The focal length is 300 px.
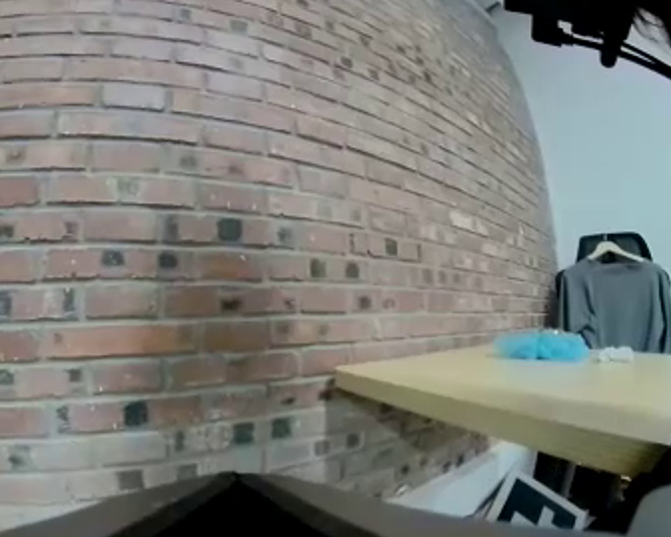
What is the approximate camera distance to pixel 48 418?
260 millimetres

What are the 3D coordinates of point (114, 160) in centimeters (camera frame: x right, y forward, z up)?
(-32.2, 38.1, 18.6)

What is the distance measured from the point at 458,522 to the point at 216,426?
465mm

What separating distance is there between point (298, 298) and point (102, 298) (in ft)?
1.094

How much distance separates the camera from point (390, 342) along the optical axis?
68.3cm

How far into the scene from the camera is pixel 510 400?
0.325 meters

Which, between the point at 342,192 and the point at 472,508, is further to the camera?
the point at 472,508

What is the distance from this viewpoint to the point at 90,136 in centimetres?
36.2

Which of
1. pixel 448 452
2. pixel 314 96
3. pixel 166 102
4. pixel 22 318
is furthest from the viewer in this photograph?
pixel 448 452

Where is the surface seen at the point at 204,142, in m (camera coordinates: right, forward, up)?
(-0.208, 0.478, 0.225)

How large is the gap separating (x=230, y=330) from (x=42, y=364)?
0.300m

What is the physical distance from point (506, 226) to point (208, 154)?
1056 millimetres

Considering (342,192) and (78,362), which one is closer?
(78,362)

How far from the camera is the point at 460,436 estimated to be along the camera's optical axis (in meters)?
0.856

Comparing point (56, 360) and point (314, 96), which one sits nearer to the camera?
point (56, 360)

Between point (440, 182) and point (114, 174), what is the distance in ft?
2.626

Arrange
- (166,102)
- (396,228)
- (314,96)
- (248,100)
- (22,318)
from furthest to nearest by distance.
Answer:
(396,228) → (314,96) → (248,100) → (166,102) → (22,318)

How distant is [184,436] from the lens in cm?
38.4

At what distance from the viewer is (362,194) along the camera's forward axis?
68.3 cm

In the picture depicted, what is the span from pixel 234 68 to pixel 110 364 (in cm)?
59.0

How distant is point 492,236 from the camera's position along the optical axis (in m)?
1.047

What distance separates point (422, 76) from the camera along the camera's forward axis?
3.099 feet

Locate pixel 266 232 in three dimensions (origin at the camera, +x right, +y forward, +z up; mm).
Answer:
(-117, 526, 65)
